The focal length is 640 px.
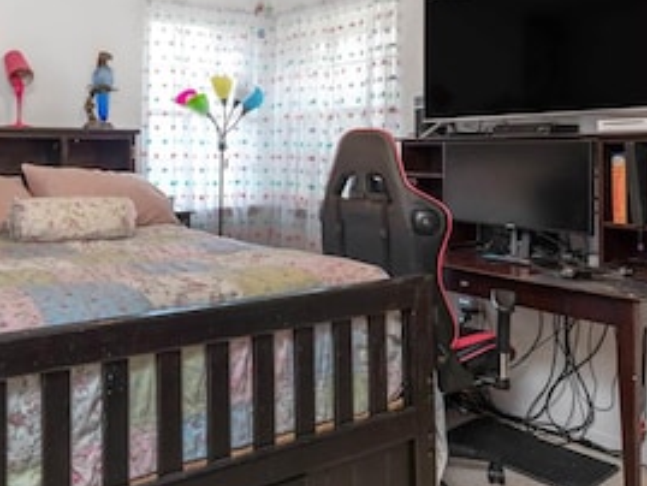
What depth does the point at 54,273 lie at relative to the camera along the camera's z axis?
69.8 inches

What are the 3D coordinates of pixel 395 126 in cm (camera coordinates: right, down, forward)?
(36, -67, 378)

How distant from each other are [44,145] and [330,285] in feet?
7.45

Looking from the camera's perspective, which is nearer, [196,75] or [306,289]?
[306,289]

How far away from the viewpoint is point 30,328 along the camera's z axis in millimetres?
1336

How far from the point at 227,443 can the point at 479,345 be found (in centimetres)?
122

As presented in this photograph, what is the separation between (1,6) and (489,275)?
2.83 meters

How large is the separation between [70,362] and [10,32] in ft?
8.88

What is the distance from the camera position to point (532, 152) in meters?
3.00

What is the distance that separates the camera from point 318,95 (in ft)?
13.5

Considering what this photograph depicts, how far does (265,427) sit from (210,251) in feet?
2.80

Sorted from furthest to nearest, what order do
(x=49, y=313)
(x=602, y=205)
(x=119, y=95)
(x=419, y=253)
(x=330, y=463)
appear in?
(x=119, y=95) > (x=602, y=205) > (x=419, y=253) > (x=330, y=463) > (x=49, y=313)

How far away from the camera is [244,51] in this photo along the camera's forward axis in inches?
171

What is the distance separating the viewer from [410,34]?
146 inches

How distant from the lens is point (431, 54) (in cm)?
340

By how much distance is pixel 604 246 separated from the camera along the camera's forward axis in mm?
2928

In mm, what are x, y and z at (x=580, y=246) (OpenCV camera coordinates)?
(1012, -15, 3117)

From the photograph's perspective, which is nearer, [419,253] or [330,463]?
[330,463]

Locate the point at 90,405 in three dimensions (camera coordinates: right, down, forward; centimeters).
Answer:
(-53, 37, 142)

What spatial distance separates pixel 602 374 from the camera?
10.7ft

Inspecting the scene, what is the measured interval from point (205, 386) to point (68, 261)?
2.42ft

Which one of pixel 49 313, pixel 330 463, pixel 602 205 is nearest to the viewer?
pixel 49 313

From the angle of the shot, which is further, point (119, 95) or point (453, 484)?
point (119, 95)
